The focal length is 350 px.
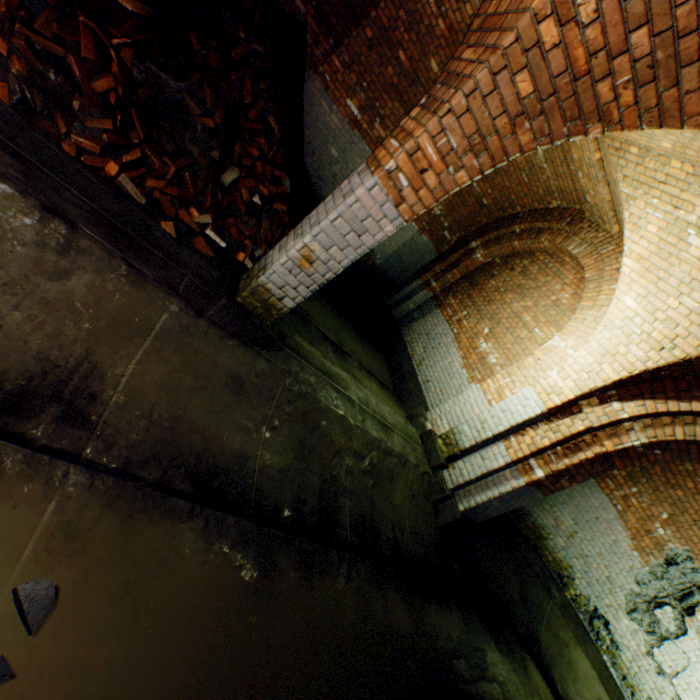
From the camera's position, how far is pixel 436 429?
19.5 ft

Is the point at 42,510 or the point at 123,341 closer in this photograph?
the point at 42,510

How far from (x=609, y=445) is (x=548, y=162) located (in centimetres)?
489

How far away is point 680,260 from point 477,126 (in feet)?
10.8

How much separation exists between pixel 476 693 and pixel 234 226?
22.6 ft

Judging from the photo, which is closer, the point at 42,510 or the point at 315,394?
the point at 42,510

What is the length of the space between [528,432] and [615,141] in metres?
3.93

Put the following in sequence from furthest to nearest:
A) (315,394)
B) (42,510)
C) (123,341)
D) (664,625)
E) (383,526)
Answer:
(664,625) > (383,526) > (315,394) > (123,341) > (42,510)

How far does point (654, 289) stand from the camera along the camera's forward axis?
13.9 feet

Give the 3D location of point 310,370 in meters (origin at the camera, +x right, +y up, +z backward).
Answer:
(-0.46, -0.23, -4.05)

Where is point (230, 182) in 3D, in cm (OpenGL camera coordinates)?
(-171, 240, -501)

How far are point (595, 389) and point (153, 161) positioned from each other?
5.92 meters

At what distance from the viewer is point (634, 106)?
85.4 inches

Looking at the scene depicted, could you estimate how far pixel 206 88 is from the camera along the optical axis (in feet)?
13.4

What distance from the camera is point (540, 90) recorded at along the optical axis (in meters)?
2.21

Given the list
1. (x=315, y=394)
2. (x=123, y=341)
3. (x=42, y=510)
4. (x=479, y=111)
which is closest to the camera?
(x=42, y=510)

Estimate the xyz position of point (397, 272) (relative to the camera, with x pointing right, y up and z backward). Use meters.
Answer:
(1.21, 1.96, -8.90)

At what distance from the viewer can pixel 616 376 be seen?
14.5 feet

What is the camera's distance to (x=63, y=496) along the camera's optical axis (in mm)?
1979

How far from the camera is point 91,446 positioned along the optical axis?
2.11m

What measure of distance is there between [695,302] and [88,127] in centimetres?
634

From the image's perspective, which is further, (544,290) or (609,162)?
(544,290)

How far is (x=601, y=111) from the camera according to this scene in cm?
223
